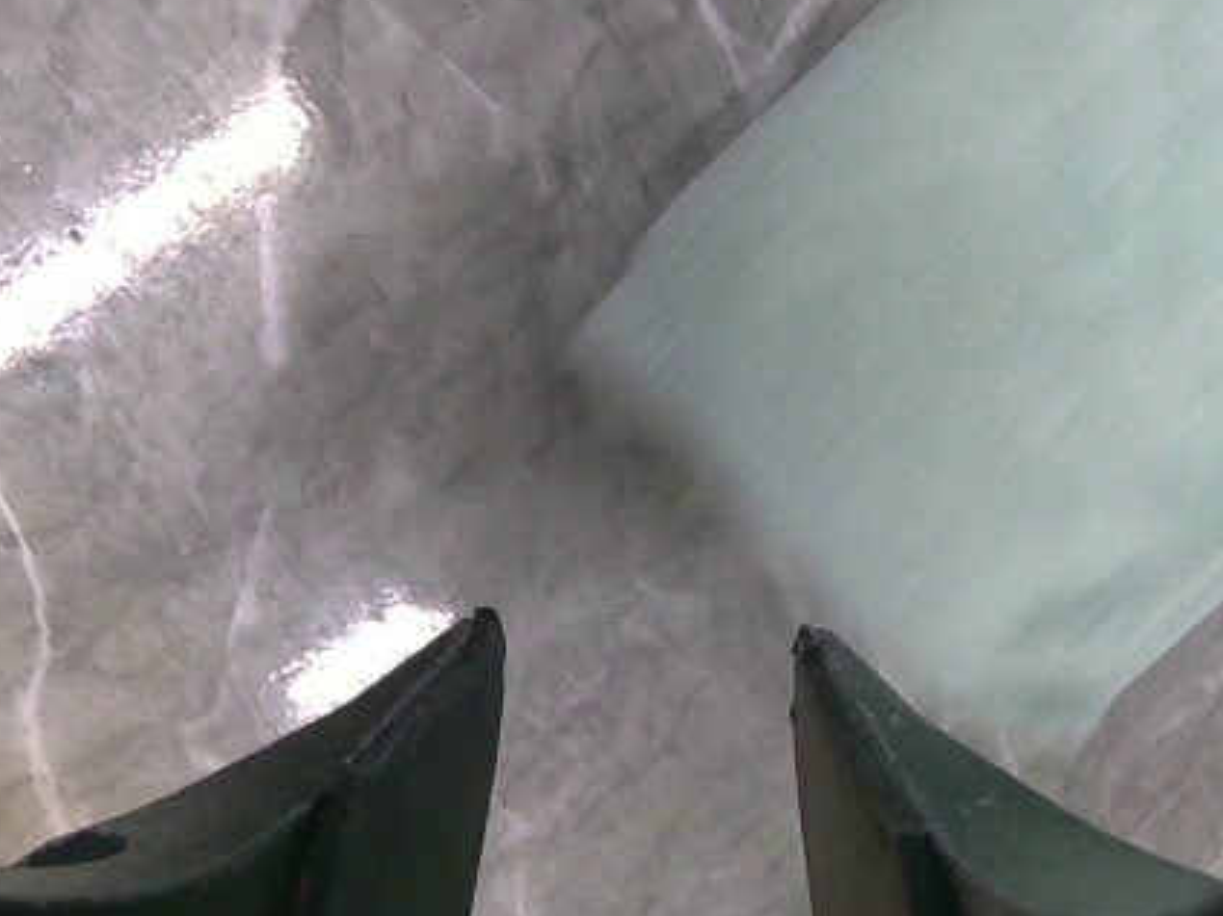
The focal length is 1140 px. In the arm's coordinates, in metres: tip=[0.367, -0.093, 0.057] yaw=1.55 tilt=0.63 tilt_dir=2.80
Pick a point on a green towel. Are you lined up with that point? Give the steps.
Green towel: at (1218, 160)
Going straight down, the gripper lands at: (597, 546)
Gap right in the image ≈ 0.109 m
Gap up in the image ≈ 0.063 m
Image right, in the arm's axes = (cos(yaw), sin(yaw)) = (cos(1.55), sin(1.55)) = (0.021, 1.000)
Image up, in the arm's axes = (-sin(yaw), cos(yaw)) = (-1.000, 0.021)
Move = gap right · image right + gap up · image up = 0.109 · (0.021, 1.000) + 0.063 · (-1.000, 0.021) = (-0.061, 0.110) m
New position = tip + move = (0.367, -0.093) + (-0.061, 0.110) = (0.306, 0.017) m
Distance to move = √((-0.061)² + 0.110²) = 0.126 m
Lined up (within 0.02 m)? 0.126 ≥ 0.02, so no
